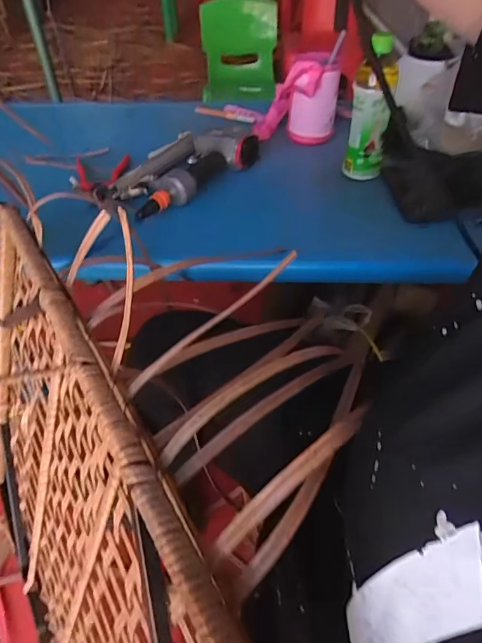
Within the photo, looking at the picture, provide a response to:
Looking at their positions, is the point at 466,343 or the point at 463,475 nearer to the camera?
the point at 463,475

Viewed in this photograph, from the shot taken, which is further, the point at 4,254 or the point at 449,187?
the point at 449,187

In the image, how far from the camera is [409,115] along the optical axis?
2.742 ft

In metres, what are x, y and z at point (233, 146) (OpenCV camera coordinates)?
(-0.013, -0.312, 0.765)

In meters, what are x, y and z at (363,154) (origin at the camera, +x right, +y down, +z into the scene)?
(0.205, -0.281, 0.719)

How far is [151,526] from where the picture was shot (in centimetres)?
29.3

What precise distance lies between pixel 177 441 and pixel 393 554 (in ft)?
0.603

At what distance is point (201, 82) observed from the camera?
2.585 metres

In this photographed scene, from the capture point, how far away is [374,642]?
0.644 feet

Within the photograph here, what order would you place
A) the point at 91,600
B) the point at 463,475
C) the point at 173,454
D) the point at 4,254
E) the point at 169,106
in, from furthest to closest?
the point at 169,106 → the point at 4,254 → the point at 91,600 → the point at 173,454 → the point at 463,475

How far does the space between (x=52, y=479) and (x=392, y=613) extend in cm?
51.2

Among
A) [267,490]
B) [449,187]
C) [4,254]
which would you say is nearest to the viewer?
[267,490]

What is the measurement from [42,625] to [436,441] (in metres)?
0.810

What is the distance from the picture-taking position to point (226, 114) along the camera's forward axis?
3.105 ft

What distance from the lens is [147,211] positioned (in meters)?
0.648

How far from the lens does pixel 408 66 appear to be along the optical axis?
2.675 ft

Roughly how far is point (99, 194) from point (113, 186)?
0.029 metres

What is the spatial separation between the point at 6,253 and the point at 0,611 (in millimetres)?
632

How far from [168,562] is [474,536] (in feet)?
0.615

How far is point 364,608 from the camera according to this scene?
0.208 m

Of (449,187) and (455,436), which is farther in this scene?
(449,187)

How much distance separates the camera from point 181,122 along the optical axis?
961 mm

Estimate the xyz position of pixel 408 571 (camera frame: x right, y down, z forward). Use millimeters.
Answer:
(74, 109, 188)
